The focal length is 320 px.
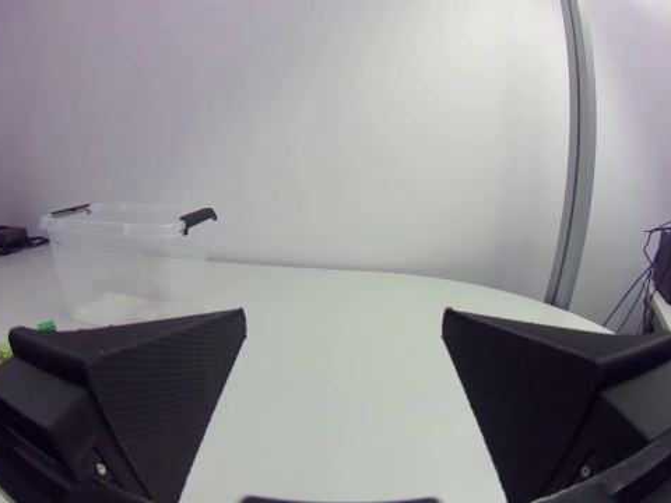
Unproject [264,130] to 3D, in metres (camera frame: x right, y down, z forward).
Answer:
(-0.176, -0.296, 0.732)

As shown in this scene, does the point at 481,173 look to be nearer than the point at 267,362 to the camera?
No

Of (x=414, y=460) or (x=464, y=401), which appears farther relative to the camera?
(x=464, y=401)

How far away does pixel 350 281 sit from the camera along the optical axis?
2.381 feet

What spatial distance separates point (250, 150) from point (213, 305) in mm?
403

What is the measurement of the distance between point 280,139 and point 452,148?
0.437m

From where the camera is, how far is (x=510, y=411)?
61 millimetres

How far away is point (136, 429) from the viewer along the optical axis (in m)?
0.047

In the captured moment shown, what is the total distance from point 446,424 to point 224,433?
0.762 feet

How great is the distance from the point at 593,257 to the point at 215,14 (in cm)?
137.6

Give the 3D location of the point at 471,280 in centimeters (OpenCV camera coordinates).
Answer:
(38.4, 8.4, 84.1)

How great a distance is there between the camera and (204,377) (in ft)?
0.246

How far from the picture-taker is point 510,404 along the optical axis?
0.201 feet

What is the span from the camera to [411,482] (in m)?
0.222

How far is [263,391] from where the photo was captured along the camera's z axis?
13.48 inches

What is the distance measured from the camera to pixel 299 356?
421 mm

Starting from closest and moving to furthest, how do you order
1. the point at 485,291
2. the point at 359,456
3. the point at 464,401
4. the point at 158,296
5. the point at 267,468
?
the point at 267,468, the point at 359,456, the point at 464,401, the point at 158,296, the point at 485,291

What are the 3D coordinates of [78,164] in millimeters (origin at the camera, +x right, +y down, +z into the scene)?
(-812, -259, 730)

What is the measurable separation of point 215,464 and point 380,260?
2.169 ft

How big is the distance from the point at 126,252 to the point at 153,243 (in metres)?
0.051

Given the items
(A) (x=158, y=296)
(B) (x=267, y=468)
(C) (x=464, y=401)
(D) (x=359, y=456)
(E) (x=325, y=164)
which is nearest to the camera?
(B) (x=267, y=468)

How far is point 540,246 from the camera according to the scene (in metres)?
0.817

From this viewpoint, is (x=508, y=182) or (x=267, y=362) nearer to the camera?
(x=267, y=362)
